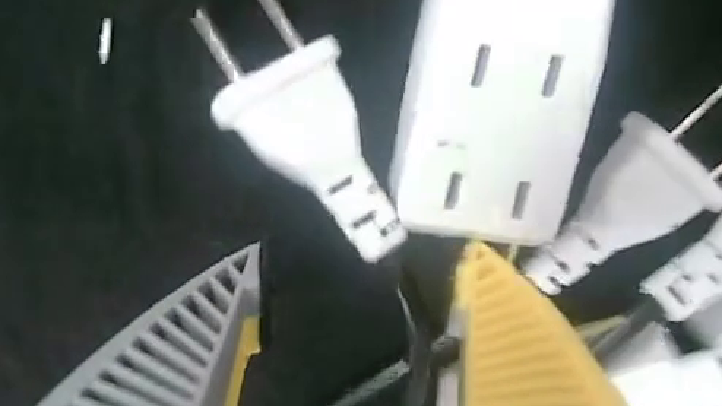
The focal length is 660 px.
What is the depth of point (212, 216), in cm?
13.5
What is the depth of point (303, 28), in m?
0.120
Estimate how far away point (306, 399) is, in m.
0.151
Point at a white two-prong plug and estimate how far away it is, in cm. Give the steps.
Position in the image: (648, 187)
Endpoints: (619, 137), (667, 232)
Apparent size = √((667 − 619)² + (232 − 137)²) = 106 px
True size ≈ 1.9 cm
Depth = focal length × true size / apparent size = 660 × 1.9 / 106 = 11.8 cm
